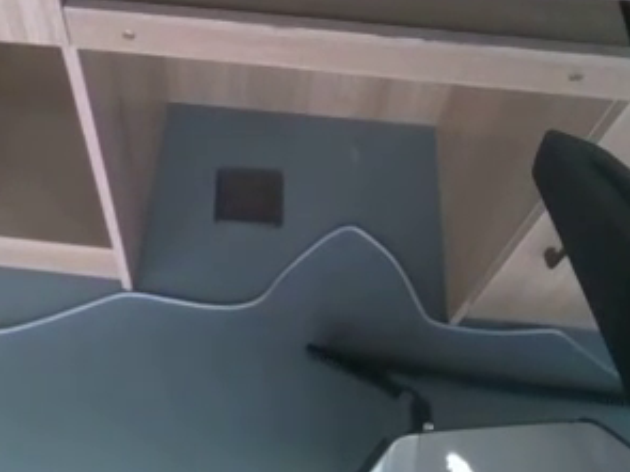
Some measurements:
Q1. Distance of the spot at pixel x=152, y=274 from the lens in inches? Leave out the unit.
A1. 44.1

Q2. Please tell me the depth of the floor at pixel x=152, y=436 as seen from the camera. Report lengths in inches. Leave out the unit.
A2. 39.5

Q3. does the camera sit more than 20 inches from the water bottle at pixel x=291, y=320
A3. No water bottle in view.

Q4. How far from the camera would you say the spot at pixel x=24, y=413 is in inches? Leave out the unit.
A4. 39.0

